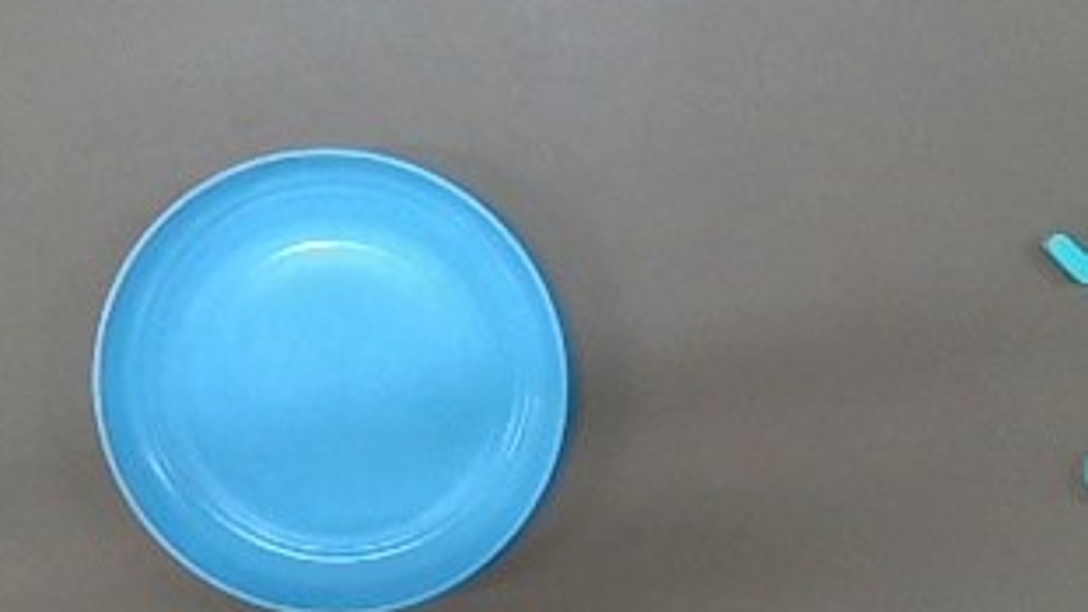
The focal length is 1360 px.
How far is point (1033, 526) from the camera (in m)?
0.580
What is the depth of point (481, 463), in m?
0.576
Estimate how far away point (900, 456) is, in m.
0.579
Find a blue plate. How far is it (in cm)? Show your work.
Location: (334, 379)
Opposite edges: (96, 382), (564, 382)
Span in pixels = 564 - 96 = 468 px
Physical span ≈ 19.6 cm
Depth = focal length × physical span / span in pixels = 1360 × 19.6 / 468 = 57.0 cm
